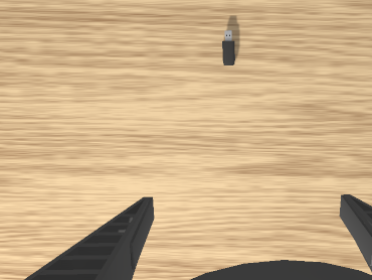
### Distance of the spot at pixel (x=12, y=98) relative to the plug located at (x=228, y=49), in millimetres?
About 281 millimetres.

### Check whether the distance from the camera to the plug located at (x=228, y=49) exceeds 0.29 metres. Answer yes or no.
yes

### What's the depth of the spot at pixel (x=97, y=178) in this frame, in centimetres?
Roughly 47.6 centimetres.

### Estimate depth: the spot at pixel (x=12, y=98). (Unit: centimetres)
Roughly 45.8 centimetres.

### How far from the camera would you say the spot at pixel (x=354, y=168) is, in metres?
It's about 0.423 metres away.

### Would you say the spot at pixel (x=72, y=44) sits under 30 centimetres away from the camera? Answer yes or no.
no

